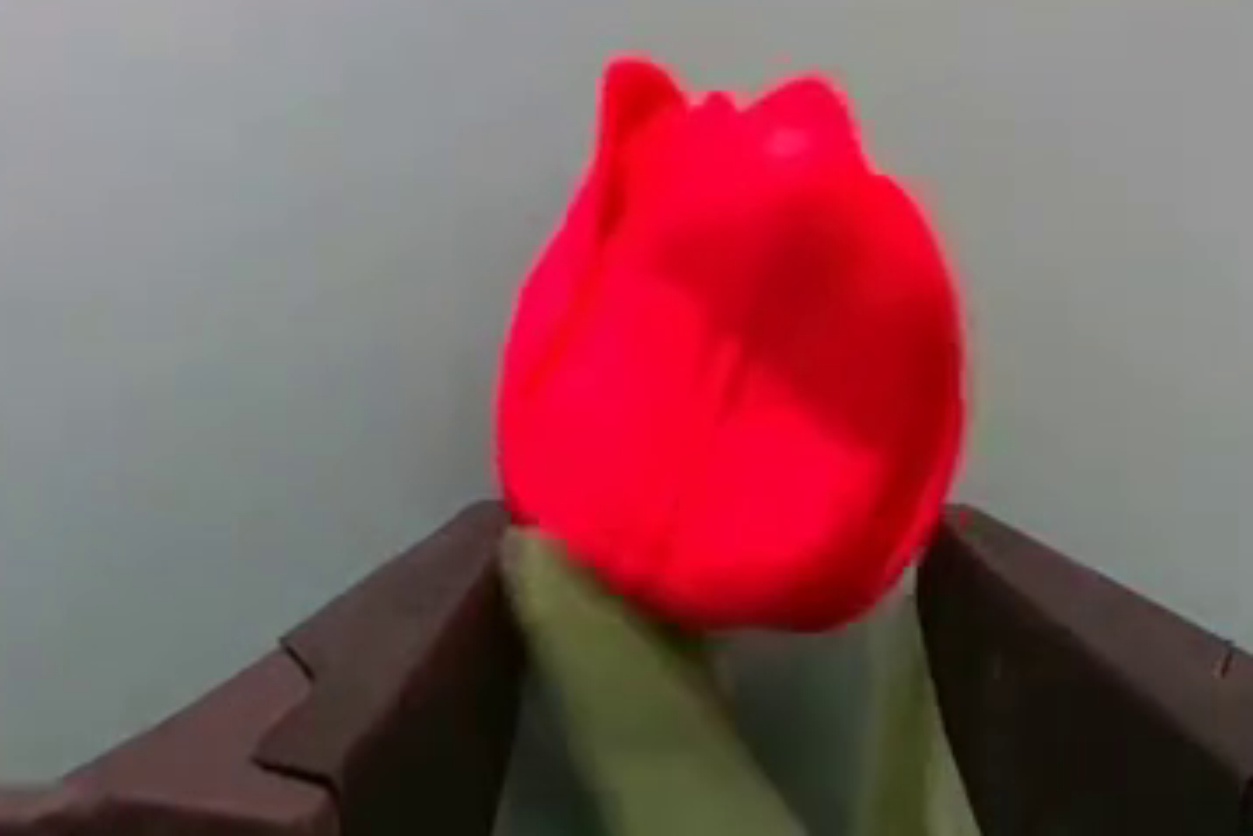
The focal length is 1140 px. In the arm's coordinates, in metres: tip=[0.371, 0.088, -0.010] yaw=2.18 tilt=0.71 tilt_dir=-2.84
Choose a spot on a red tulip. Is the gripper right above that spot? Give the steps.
Red tulip: pixel (736, 344)
Going straight down, the gripper lands at: (735, 563)
Error right in the image ≈ -0.011 m
Error up in the image ≈ 0.010 m
Image right, in the arm's axes = (cos(yaw), sin(yaw)) = (cos(2.18), sin(2.18)) = (-0.572, 0.820)
Image up, in the arm's axes = (-sin(yaw), cos(yaw)) = (-0.820, -0.572)
Move = error right · image right + error up · image up = -0.011 · (-0.572, 0.820) + 0.010 · (-0.820, -0.572) = (-0.002, -0.015) m
Goal = tip + move = (0.371, 0.088) + (-0.002, -0.015) = (0.369, 0.073) m
Distance to move = √((-0.002)² + (-0.015)²) = 0.015 m
Lined up (within 0.02 m)? 0.015 < 0.02, so yes
